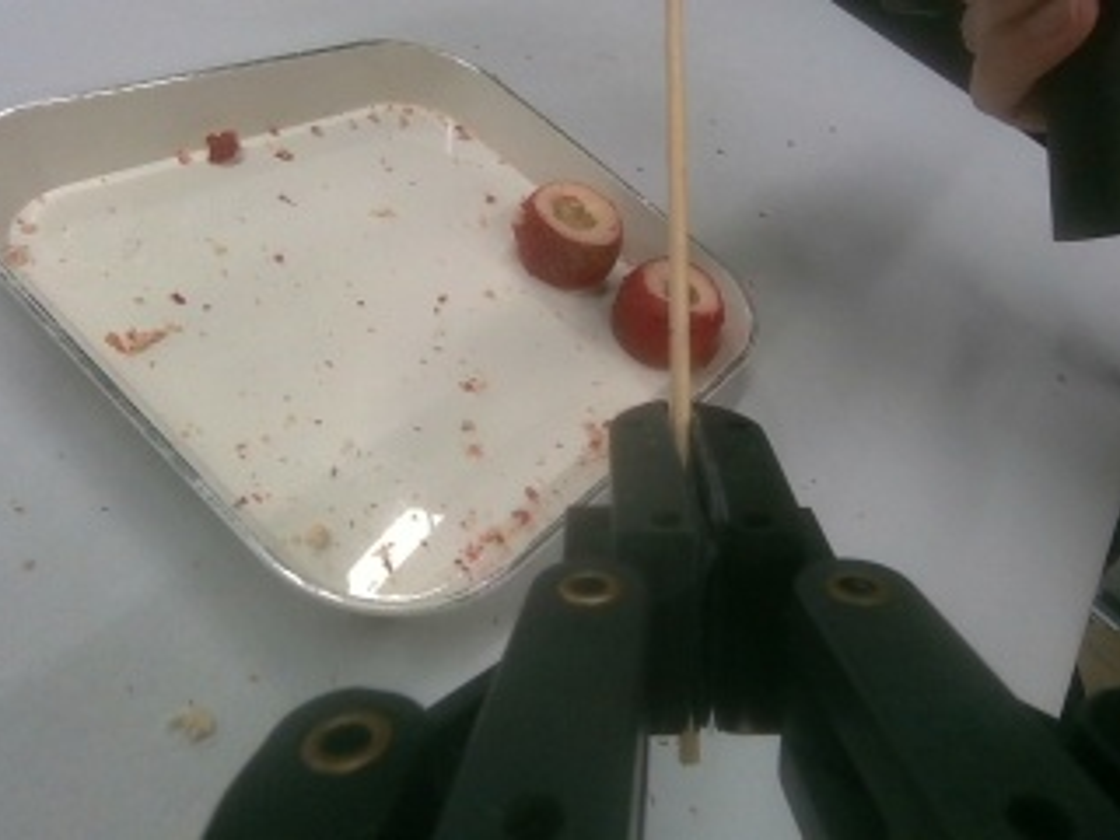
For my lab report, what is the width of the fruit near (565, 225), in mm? 29 mm
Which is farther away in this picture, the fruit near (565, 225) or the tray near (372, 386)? The fruit
